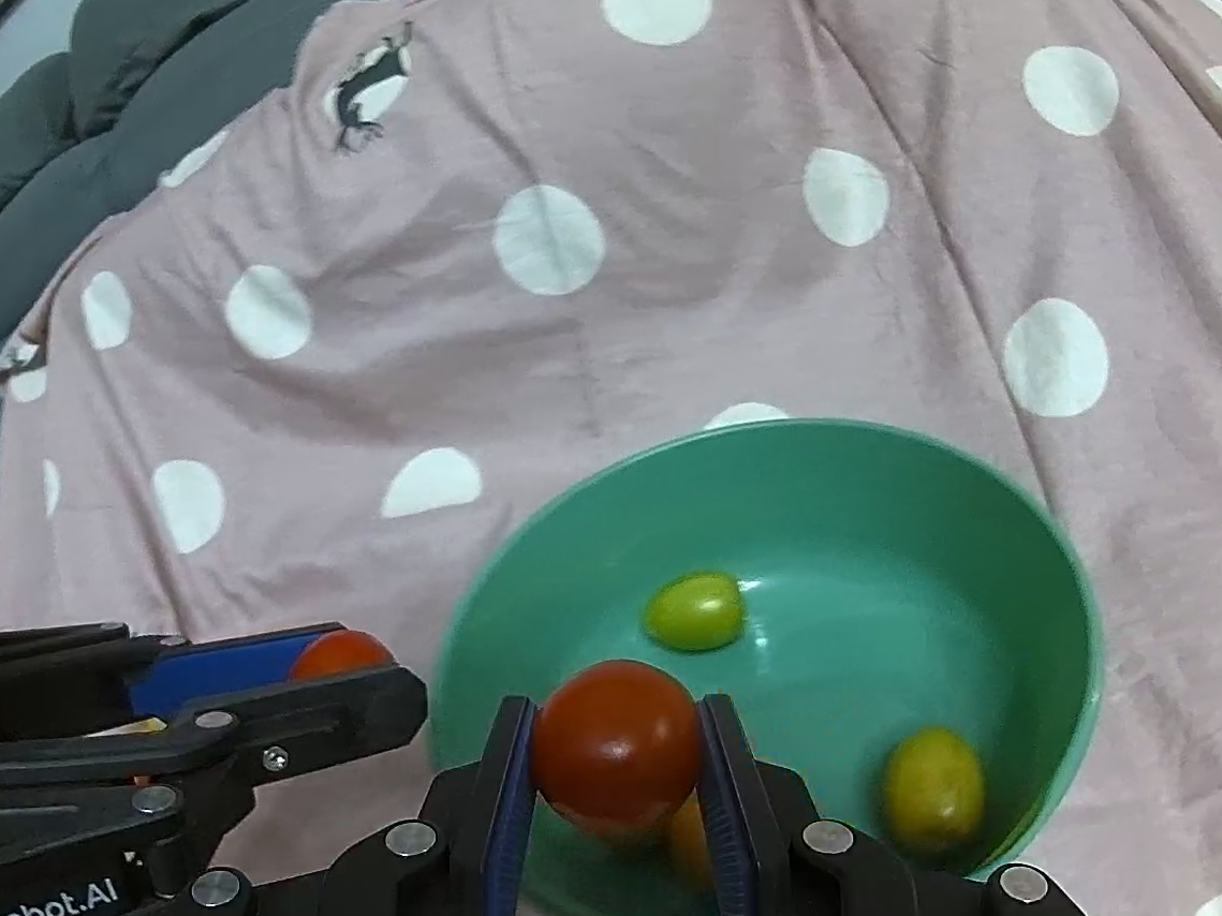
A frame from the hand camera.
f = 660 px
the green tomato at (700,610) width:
1.7 in.
